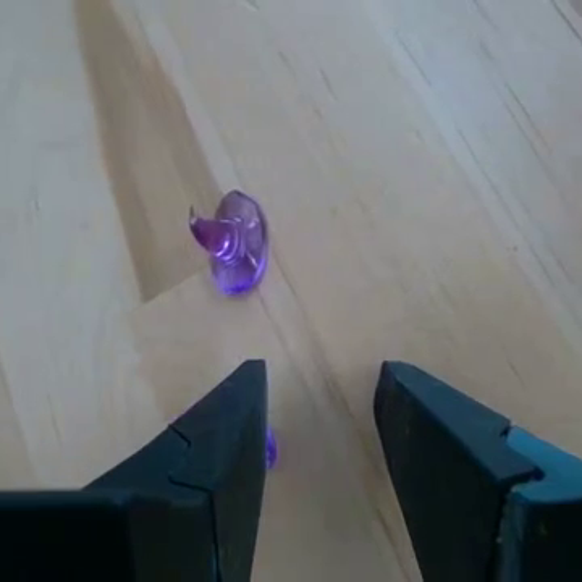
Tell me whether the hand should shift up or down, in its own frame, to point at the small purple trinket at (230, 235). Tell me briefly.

The gripper should go up.

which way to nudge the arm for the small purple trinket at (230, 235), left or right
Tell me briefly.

I'd say left.

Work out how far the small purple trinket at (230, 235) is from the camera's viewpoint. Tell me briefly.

That's 11.8 centimeters.

